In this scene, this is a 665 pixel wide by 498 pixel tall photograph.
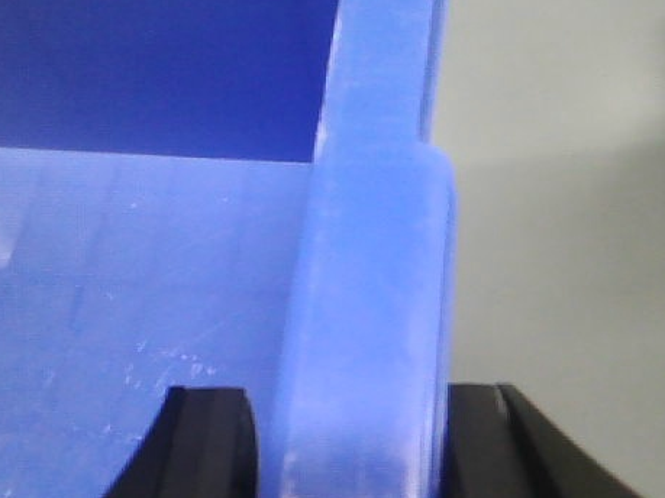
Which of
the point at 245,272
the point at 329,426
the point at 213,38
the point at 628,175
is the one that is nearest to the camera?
the point at 329,426

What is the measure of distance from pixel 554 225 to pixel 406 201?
1.39m

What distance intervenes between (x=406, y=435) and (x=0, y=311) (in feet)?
0.82

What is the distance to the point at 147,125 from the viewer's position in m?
0.26

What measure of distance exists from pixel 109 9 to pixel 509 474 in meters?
0.20

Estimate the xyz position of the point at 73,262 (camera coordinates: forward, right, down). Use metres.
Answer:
(0.304, -0.110, 0.006)

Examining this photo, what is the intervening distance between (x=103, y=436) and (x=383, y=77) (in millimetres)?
203

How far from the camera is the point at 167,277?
30.5 centimetres

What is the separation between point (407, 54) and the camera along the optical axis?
0.396 feet

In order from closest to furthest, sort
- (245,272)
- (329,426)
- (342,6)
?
(329,426)
(342,6)
(245,272)

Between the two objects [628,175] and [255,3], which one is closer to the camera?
[255,3]

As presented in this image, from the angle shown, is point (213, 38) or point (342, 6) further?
point (213, 38)

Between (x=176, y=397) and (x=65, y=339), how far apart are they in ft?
0.63

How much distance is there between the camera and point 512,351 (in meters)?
1.36

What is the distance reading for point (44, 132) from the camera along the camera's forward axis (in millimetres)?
290

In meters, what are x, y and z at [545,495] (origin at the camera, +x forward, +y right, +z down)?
(0.087, 0.025, 0.030)

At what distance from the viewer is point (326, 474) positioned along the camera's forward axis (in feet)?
0.32

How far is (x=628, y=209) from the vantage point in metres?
1.45

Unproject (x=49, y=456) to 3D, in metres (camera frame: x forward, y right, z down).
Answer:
(0.269, -0.105, 0.078)

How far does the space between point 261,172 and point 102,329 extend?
0.10 meters

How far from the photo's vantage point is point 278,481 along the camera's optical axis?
0.10 metres

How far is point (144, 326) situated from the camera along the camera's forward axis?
0.28 m

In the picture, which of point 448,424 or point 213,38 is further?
point 213,38
